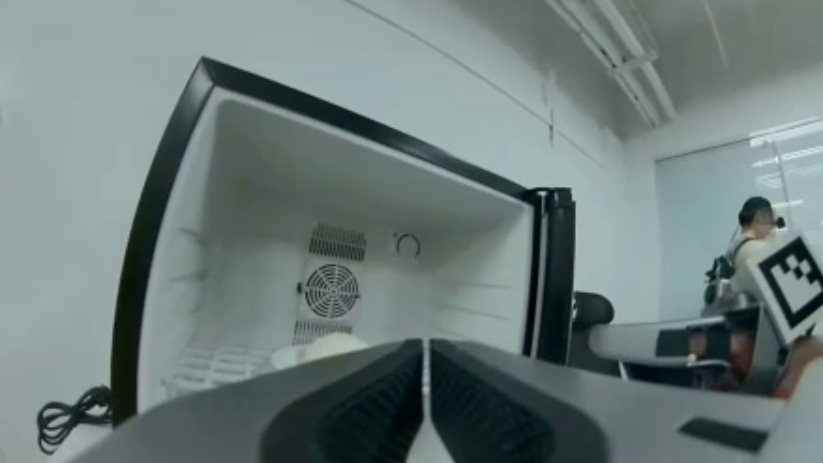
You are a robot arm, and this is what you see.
Could you estimate how far the fan grille at <332, 291> is from the camera in cm? Just the number.
39.2

How wide does the fan grille at <332, 291> measure in cm? Just the number.
8.0

